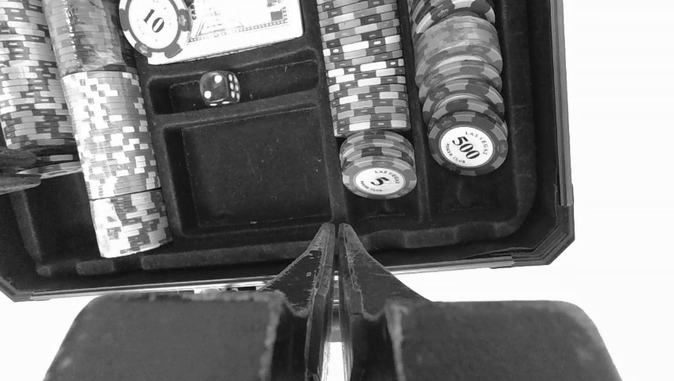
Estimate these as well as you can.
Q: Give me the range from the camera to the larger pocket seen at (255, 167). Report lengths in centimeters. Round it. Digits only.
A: 21
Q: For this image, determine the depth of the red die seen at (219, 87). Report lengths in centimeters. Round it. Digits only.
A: 19
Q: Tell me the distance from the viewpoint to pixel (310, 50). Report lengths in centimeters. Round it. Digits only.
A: 18
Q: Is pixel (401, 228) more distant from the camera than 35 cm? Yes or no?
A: no
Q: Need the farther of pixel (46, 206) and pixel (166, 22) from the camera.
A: pixel (46, 206)
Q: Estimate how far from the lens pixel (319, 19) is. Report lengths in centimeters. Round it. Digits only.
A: 16
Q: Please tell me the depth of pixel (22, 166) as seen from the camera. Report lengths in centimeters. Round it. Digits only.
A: 18
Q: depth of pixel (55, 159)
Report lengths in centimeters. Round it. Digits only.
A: 19
